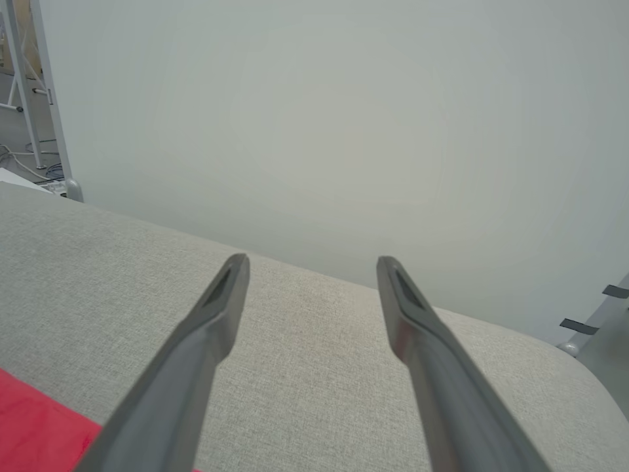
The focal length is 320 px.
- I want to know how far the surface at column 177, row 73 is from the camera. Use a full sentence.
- The surface at column 177, row 73 has a depth from the camera of 577 mm.
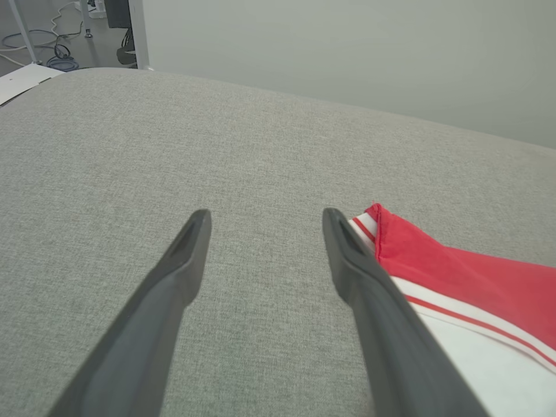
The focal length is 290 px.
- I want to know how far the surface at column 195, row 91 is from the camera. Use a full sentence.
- The surface at column 195, row 91 has a depth from the camera of 353 mm.
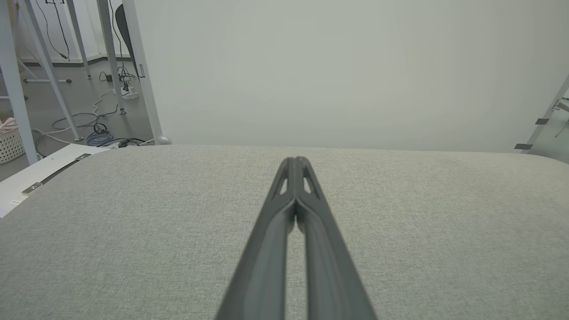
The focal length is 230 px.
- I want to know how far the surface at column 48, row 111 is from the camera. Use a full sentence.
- The surface at column 48, row 111 has a depth from the camera of 1417 mm.
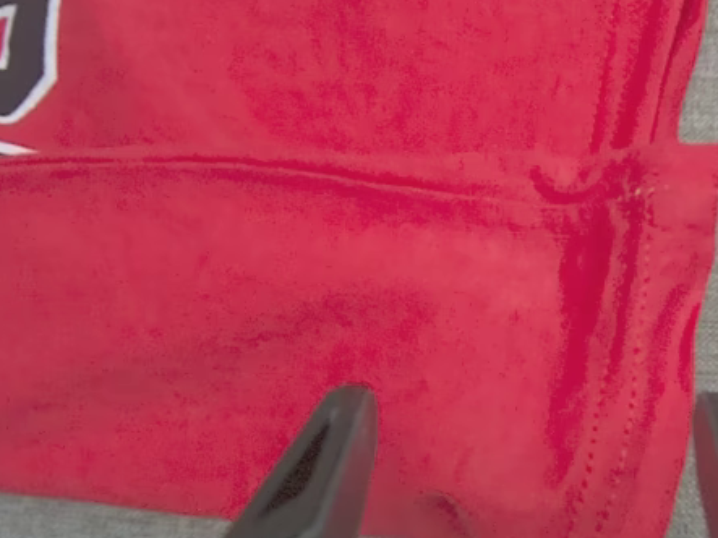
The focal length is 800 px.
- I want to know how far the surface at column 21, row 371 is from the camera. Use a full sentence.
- The surface at column 21, row 371 has a depth from the camera of 164 mm.
